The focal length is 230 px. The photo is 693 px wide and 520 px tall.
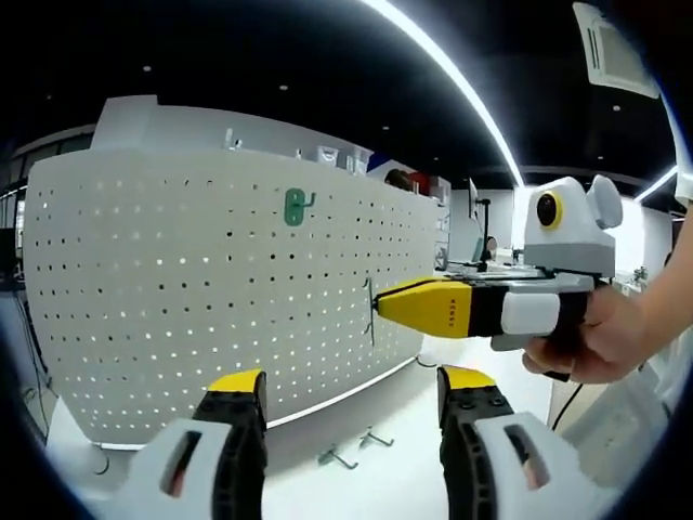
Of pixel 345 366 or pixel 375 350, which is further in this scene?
pixel 375 350

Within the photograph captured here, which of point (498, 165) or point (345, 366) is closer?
point (345, 366)

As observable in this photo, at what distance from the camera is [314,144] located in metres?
2.966

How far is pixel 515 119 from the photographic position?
7.009 ft

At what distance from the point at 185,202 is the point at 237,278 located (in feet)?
0.329

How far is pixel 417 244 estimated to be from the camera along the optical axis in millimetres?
443

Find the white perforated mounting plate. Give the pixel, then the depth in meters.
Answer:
(217, 293), 0.213 meters

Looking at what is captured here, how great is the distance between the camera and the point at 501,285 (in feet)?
0.307

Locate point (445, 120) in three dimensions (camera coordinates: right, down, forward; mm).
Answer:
(1378, -2081, 2618)

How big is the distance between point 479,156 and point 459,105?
1.731 meters

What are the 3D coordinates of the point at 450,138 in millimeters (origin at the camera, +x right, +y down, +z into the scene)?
(1662, -2089, 3089)

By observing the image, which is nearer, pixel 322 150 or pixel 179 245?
pixel 179 245

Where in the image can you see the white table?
[401, 477]

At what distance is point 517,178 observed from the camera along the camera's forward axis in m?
3.774

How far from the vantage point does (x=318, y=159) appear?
96.58 inches

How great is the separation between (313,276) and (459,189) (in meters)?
5.636

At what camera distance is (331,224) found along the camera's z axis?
0.300m

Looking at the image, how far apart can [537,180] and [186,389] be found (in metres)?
6.365

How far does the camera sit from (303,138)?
2.829 m
